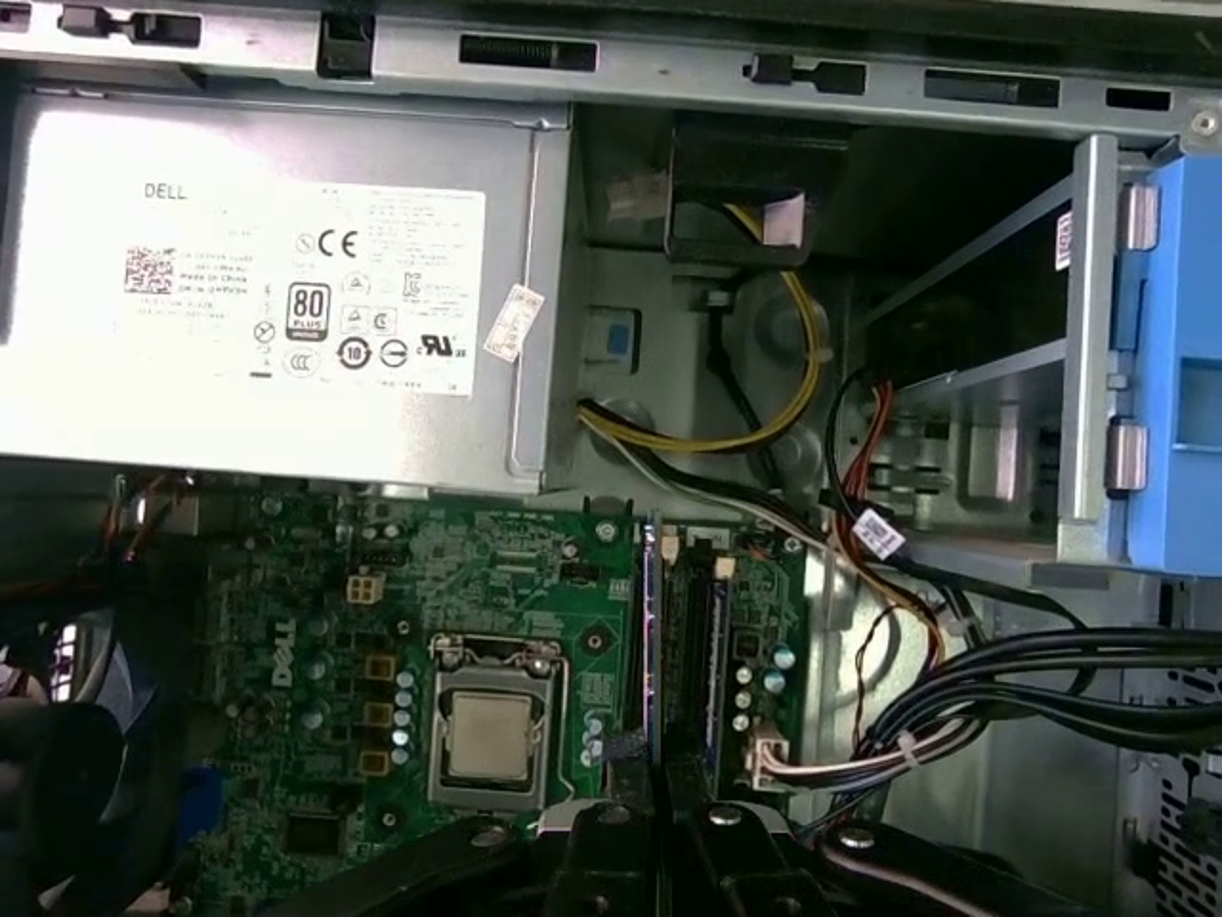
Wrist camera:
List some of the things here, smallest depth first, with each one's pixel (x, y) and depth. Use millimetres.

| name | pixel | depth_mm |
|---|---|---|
| silver CPU processor | [268, 285] | 156 |
| black cable bundle | [965, 688] | 227 |
| yellow cable | [804, 304] | 248 |
| green motherboard | [379, 675] | 287 |
| silver CPU processor | [499, 703] | 289 |

